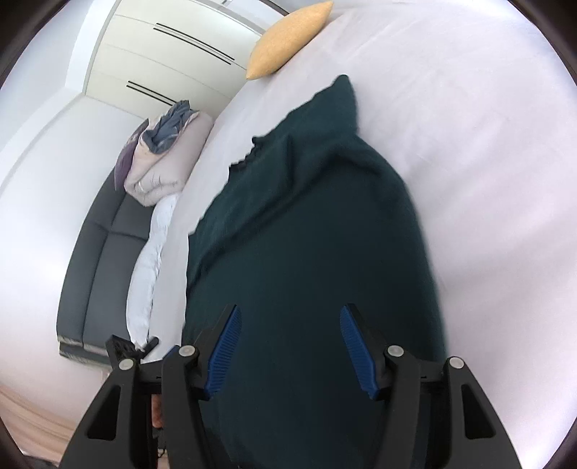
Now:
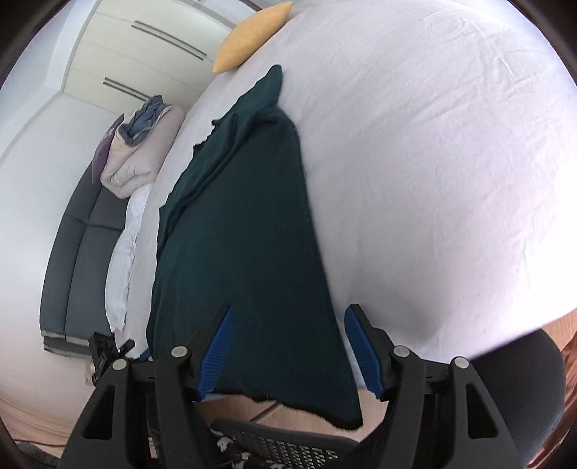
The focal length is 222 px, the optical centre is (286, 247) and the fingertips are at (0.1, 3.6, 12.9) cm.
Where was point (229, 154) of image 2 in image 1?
[290, 196]
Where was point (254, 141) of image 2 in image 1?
[330, 186]
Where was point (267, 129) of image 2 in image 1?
[352, 174]
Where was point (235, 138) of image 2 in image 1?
[296, 175]
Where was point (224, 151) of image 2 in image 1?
[280, 190]
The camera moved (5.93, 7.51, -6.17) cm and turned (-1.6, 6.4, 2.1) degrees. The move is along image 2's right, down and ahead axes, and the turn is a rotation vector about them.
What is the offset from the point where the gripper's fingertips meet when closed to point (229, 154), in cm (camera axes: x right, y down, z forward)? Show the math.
In image 1: (290, 196)
Lens distortion: too large to triangulate
Depth by eye ≈ 29.3 cm
Right of the camera ≈ -8.2 cm
Down from the camera ≈ -13.4 cm
Offset = (right, down, depth) - fingertips = (-8.2, -13.4, 29.3) - (0.1, 3.6, 12.9) = (-8.3, -17.0, 16.4) cm
Would the fingertips close on that exact spot? no
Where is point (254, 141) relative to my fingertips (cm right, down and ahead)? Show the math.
In image 1: (330, 186)
Lens distortion: too large to triangulate
Depth by eye ≈ 25.3 cm
Right of the camera ≈ -4.0 cm
Down from the camera ≈ -13.2 cm
Offset = (right, down, depth) - fingertips = (-4.0, -13.2, 25.3) - (0.1, 3.6, 12.9) = (-4.1, -16.8, 12.4) cm
Would the fingertips close on that exact spot? no
